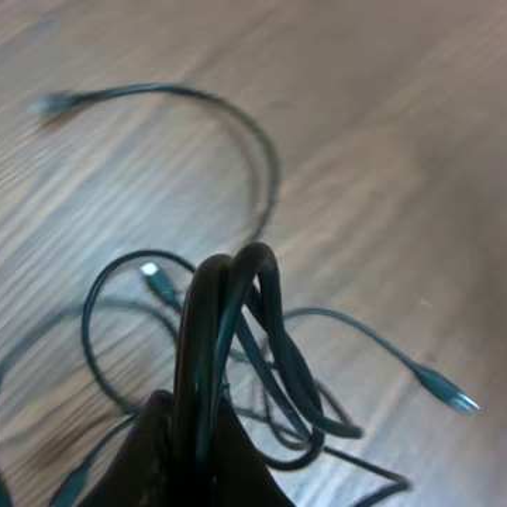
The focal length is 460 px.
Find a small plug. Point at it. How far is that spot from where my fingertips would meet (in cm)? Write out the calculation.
Where the fingertips would meet: pixel (192, 416), depth ~ 9.5 cm
Small plug: pixel (444, 389), depth ~ 34.2 cm
Forward = object depth - fingertip depth = 34.2 - 9.5 = 24.7 cm
Right of the fingertips ~ 18.7 cm
Down from the fingertips ~ 6.8 cm
Total distance = sqrt(forward**2 + right**2 + down**2) = sqrt(24.7**2 + 18.7**2 + 6.8**2) = 31.7 cm
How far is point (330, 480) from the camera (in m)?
0.318
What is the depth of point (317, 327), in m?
0.335
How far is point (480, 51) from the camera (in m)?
0.403
